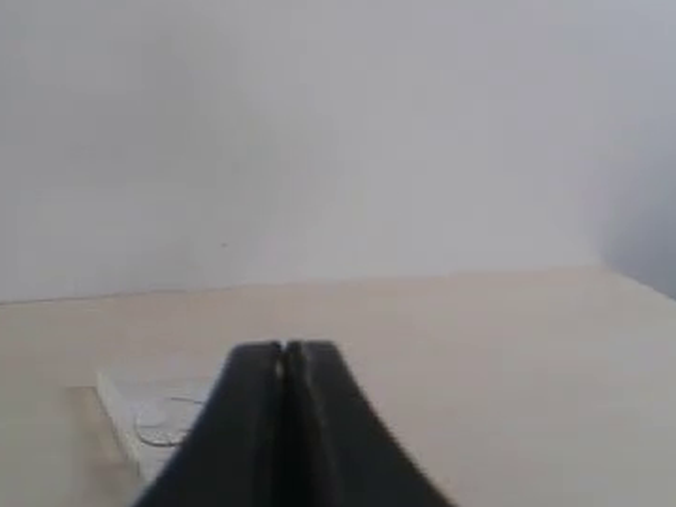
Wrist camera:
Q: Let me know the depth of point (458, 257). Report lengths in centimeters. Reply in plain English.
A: About 101 cm from the camera.
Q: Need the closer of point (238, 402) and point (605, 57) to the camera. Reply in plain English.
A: Going with point (238, 402).
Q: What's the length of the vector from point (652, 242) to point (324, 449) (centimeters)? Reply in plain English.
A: About 118 cm apart.
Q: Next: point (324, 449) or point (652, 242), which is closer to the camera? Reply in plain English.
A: point (324, 449)
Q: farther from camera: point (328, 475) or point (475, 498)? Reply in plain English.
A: Point (475, 498) is further away.
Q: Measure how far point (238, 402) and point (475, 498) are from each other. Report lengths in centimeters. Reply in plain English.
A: Straight line: 54 cm.
